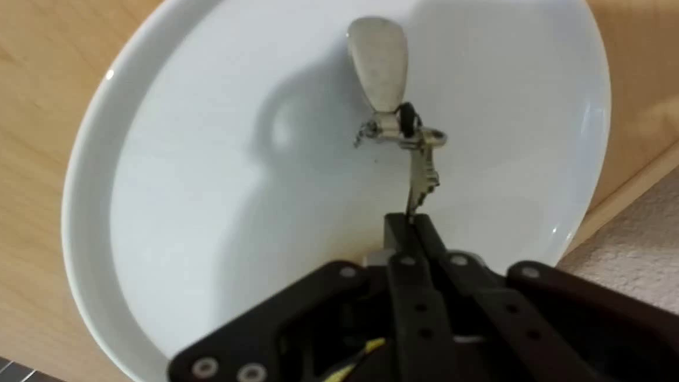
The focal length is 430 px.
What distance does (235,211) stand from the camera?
0.607ft

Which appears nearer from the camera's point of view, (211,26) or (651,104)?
(211,26)

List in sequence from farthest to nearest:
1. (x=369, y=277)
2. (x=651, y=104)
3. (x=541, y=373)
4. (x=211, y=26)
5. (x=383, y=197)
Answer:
(x=651, y=104), (x=383, y=197), (x=211, y=26), (x=369, y=277), (x=541, y=373)

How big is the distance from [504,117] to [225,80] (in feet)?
0.445

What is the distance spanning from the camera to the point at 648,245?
0.336 meters

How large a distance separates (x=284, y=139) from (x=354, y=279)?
81 mm

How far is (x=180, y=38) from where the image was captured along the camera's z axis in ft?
0.476

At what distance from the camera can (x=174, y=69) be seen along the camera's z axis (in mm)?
149

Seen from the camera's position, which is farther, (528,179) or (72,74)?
(528,179)

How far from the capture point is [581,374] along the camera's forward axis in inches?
2.96

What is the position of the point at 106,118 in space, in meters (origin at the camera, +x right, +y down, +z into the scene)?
(-0.079, -0.025, 0.145)

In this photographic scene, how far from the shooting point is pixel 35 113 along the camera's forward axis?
14.4 centimetres

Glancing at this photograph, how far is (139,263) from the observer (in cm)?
17.9

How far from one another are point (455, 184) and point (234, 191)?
113mm

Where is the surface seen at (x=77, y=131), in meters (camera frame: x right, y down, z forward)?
(-0.093, -0.021, 0.151)

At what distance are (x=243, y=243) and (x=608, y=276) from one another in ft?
0.976

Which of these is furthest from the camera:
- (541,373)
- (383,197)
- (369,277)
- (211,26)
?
(383,197)

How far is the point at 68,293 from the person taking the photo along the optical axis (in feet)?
0.587

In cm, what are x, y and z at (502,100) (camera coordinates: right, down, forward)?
(7.8, -4.4, 20.7)

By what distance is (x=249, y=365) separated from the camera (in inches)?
3.39

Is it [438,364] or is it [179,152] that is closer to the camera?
[438,364]
